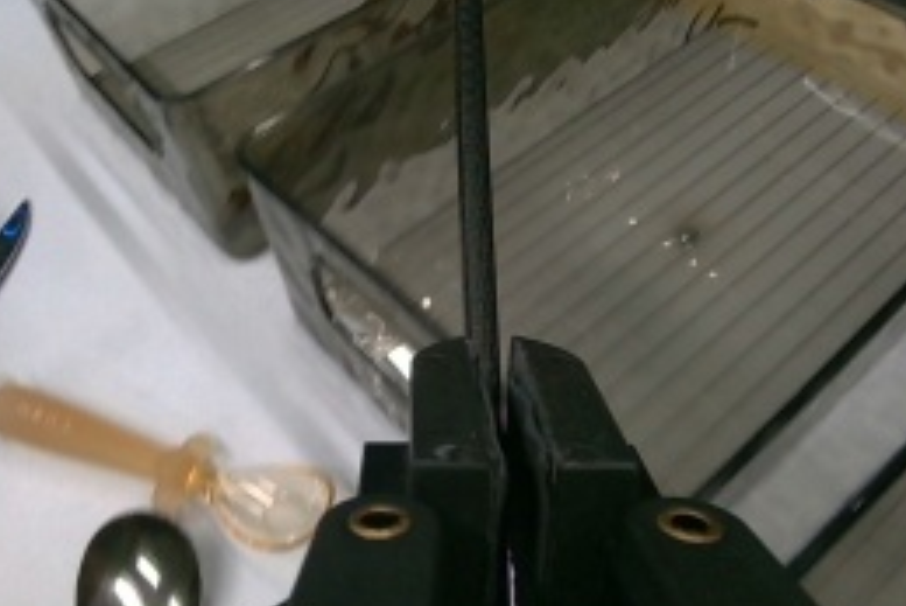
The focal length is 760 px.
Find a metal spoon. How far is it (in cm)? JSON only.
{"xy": [138, 572], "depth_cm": 20.5}
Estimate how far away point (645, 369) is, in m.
0.25
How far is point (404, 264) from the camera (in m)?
0.28
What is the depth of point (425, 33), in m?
0.27
